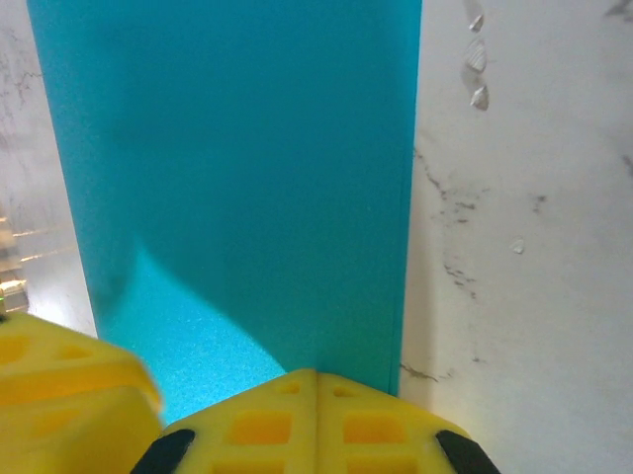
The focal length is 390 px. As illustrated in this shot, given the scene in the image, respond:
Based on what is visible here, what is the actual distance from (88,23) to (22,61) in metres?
0.09

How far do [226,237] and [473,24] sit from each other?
0.244 ft

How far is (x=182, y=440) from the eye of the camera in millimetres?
60

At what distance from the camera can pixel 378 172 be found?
0.07 meters

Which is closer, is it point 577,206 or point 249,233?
point 577,206

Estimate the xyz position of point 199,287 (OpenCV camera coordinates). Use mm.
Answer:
(-36, 15, 119)

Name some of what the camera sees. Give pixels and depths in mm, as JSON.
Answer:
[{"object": "paper", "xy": [237, 158], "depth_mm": 94}]

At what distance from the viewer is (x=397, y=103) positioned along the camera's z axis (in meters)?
0.06

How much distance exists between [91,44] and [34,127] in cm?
9.6

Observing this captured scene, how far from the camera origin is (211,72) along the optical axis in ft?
0.31

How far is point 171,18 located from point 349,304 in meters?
0.08

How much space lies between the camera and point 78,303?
0.21m

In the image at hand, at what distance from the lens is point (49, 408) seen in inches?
2.49

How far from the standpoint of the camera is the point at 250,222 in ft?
0.32

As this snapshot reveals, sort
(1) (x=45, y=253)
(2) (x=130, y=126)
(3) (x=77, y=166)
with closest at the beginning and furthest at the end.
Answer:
(2) (x=130, y=126) → (3) (x=77, y=166) → (1) (x=45, y=253)

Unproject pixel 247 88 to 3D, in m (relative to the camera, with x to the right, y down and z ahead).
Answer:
(-0.015, -0.034, 0.086)

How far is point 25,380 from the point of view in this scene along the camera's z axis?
68 millimetres

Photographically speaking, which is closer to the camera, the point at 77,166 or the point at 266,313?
the point at 266,313
